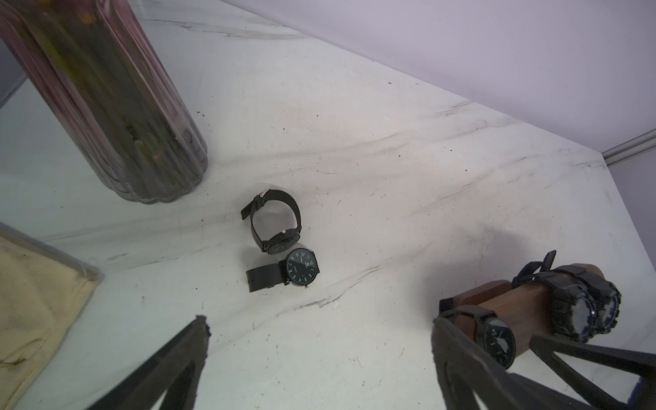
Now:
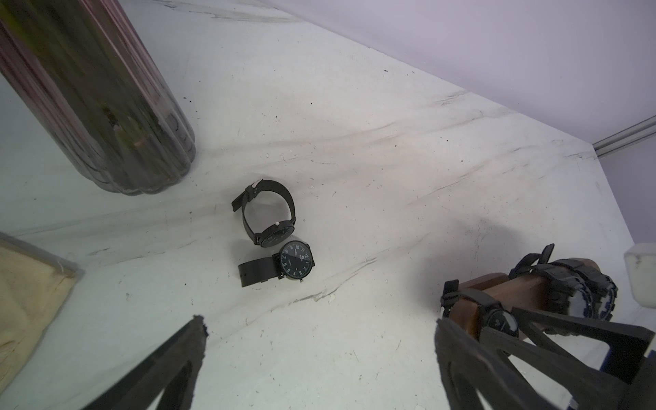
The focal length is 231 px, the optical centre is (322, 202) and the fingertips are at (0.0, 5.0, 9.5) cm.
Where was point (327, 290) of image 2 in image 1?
[331, 297]
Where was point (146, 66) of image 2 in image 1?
[166, 87]
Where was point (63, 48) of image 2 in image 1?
[96, 75]
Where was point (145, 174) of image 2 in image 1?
[161, 184]
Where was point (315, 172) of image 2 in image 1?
[321, 182]
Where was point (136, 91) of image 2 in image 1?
[157, 110]
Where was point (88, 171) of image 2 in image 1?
[110, 181]
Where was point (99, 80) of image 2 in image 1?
[125, 101]
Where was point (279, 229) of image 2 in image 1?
[285, 237]
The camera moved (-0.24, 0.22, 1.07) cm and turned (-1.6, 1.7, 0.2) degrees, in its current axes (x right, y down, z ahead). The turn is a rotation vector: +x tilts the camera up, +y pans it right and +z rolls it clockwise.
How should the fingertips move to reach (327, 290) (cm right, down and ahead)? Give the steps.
Match in image 1: (331, 297)
Lens distortion: small
Without the rotation = (331, 297) rotated by (1.6, -1.7, -0.2) degrees = (324, 289)
Parallax in x = 324 - 327 = -3 px, too small to triangulate
Depth: about 26.6 cm
Right of the camera: about 0.5 cm
Down from the camera: about 9.6 cm
From the fingertips = (right, down, depth) - fingertips = (0.5, 9.6, 26.6) - (0.0, 5.0, 9.5) = (0.5, 4.6, 17.1) cm
Between the fingers? no
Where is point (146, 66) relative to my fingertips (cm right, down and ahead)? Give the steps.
Match in image 1: (166, 87)
Lens distortion: small
Without the rotation = (166, 87) rotated by (1.6, -1.7, -0.2) degrees = (153, 77)
Parallax in y = 77 - 66 = 11 px
Pixels from centre = 77 - 202 = -125 px
Depth = (focal length * move down - pixels from centre * move ahead) / parallax = (231 * 0.22 - (-125) * 1.07) / 11 = (50.82 - (-133.75)) / 11 = 184.57 / 11 = 16.8 cm
Right of the camera: about -12.8 cm
Down from the camera: about -9.3 cm
From the fingertips = (right, down, depth) - fingertips = (-12.8, -9.3, 16.8) - (0.0, 5.0, 9.5) = (-12.8, -14.3, 7.3) cm
Between the fingers? no
